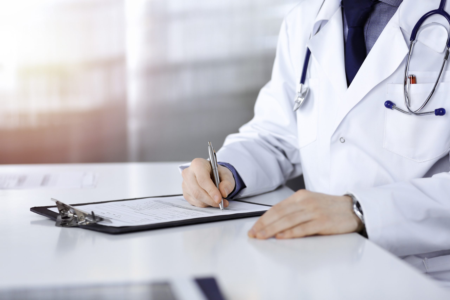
Please report how much more distance separates the camera from the silver ballpoint pen at (x=215, y=170) than from the clipboard metal clip at (x=75, y=216). In mm, please. Leave out the unit. Answer: 128
distance from camera to the white paper form at (x=160, y=210)? In mm, please. Leave out the unit. Answer: 881
For this image, determine the depth of the black clipboard. In mm, please. Leave out the unit. Answer: 774
I need to know which of pixel (x=355, y=221) and pixel (x=417, y=173) is farther from the camera. Answer: pixel (x=417, y=173)
How much distance separates the camera from pixel (x=344, y=116)? In mm, please. Leave out the unit. Answer: 1025
Estimate the distance from the camera to pixel (x=446, y=48). In mm, please. Leave out the unit. Answer: 954
